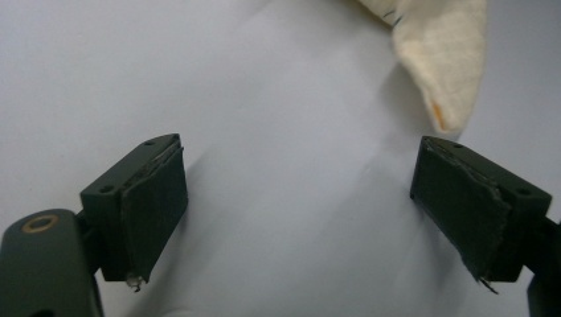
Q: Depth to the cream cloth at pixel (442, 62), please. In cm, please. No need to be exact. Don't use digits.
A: Ten centimetres.
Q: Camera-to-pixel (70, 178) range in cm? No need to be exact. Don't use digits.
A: Eleven centimetres.
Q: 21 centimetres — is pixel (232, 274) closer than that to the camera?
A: Yes.
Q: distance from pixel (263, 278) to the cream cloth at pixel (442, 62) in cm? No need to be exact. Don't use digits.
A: Ten centimetres.
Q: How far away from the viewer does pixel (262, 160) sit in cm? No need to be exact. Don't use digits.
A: Eleven centimetres.
